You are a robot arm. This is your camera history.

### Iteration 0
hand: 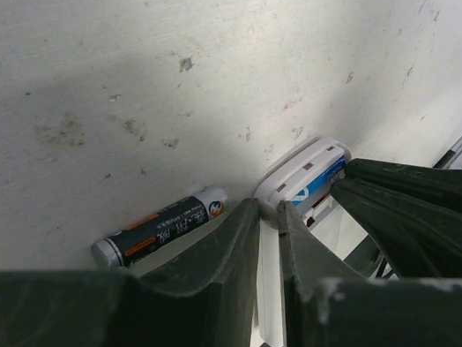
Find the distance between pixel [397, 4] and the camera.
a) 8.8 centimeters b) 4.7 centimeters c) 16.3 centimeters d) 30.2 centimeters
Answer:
c) 16.3 centimeters
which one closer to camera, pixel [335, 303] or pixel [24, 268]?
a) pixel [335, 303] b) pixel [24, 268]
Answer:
a) pixel [335, 303]

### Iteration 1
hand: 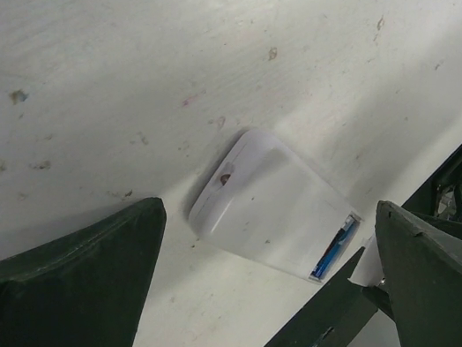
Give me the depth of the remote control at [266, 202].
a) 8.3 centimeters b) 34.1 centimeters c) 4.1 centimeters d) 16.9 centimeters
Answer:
d) 16.9 centimeters
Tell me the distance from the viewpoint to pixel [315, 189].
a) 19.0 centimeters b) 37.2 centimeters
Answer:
a) 19.0 centimeters
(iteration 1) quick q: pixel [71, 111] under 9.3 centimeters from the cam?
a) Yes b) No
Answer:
b) No
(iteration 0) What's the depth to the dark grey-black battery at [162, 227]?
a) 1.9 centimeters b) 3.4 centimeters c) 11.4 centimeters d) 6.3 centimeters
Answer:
c) 11.4 centimeters

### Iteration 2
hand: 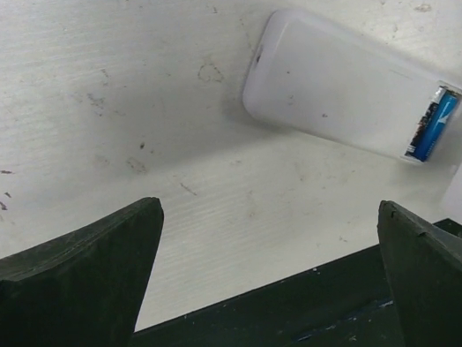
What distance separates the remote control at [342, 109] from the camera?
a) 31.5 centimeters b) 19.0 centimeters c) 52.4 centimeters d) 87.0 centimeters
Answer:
b) 19.0 centimeters
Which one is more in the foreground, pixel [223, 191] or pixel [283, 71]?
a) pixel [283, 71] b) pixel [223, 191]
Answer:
a) pixel [283, 71]
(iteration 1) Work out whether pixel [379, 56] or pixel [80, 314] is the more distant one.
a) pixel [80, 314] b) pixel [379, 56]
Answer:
b) pixel [379, 56]
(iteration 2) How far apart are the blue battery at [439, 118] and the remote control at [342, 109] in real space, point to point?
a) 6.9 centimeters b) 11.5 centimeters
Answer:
a) 6.9 centimeters
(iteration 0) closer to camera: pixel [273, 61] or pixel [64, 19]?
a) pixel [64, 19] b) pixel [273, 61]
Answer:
a) pixel [64, 19]
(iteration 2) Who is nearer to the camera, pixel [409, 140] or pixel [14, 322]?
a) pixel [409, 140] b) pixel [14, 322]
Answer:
b) pixel [14, 322]
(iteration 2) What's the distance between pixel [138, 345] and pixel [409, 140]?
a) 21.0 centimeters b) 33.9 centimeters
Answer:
a) 21.0 centimeters
